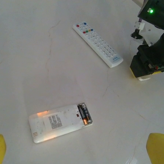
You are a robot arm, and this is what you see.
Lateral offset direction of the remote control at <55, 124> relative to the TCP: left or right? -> Left.
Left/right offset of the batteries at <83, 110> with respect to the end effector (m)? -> Right by 0.018 m.
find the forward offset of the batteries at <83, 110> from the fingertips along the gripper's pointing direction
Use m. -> 0.187 m.
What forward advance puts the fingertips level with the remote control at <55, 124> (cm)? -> 14.7 cm.
